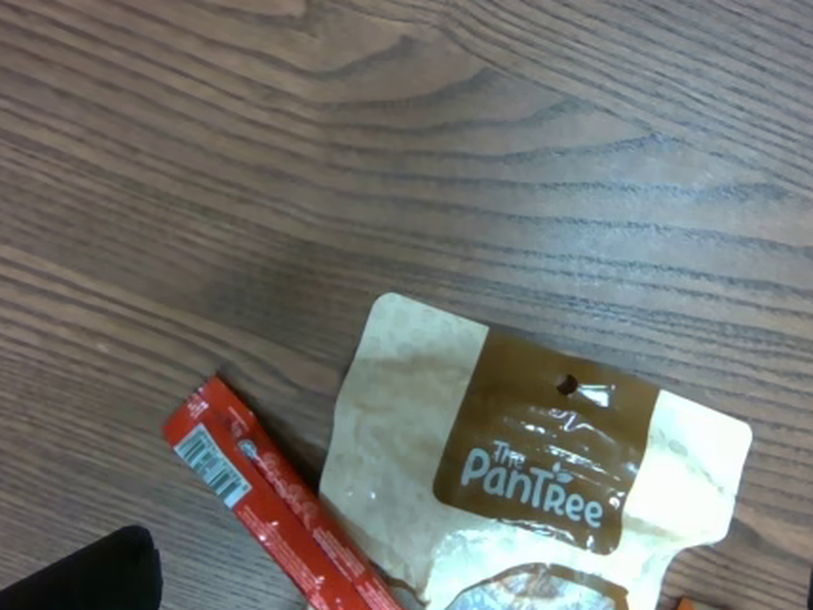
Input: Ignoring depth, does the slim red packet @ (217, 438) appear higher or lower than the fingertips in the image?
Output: In the image, the slim red packet @ (217, 438) appears higher than the fingertips.
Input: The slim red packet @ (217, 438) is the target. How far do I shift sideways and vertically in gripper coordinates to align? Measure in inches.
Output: The gripper should go 3.8 inches to the left and 2.4 inches down.
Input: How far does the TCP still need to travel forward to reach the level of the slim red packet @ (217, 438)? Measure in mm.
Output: Around 122 millimetres forward.
